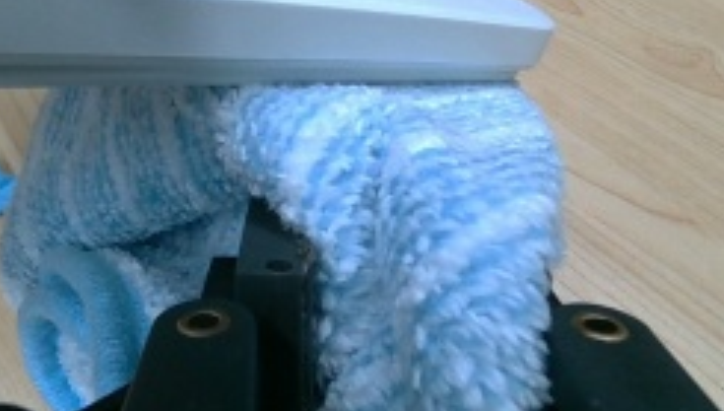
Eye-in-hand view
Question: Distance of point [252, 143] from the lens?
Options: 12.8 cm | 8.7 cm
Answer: 8.7 cm

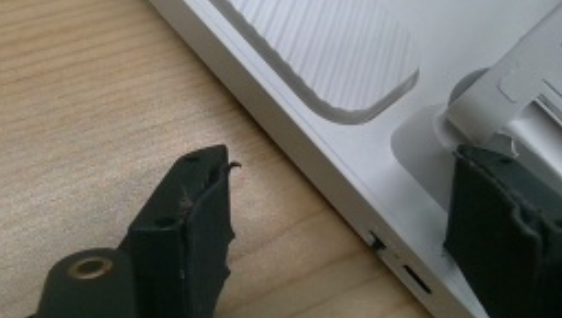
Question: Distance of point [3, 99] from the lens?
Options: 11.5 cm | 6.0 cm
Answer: 11.5 cm

